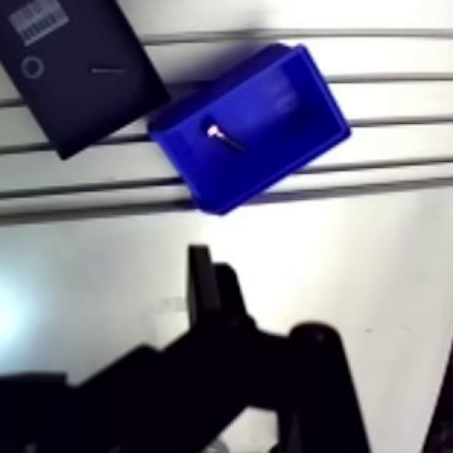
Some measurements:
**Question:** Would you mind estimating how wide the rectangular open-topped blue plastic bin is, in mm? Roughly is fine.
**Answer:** 112 mm or so.

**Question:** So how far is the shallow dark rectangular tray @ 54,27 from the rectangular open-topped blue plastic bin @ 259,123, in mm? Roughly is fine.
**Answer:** Approximately 233 mm.

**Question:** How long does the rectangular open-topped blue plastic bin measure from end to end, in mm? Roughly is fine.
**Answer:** I'd guess 168 mm.

